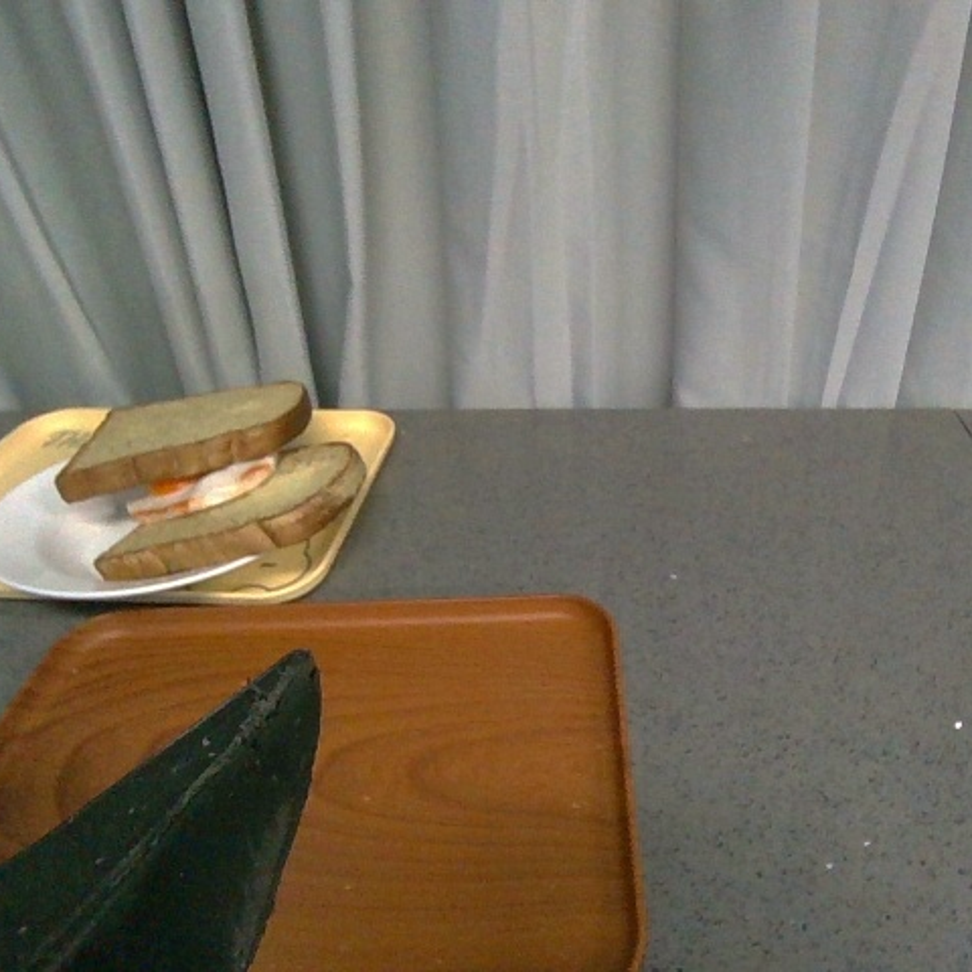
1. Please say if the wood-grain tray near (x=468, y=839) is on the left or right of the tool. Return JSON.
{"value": "left"}
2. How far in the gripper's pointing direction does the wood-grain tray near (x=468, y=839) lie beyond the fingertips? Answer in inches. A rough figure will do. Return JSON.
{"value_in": 6}
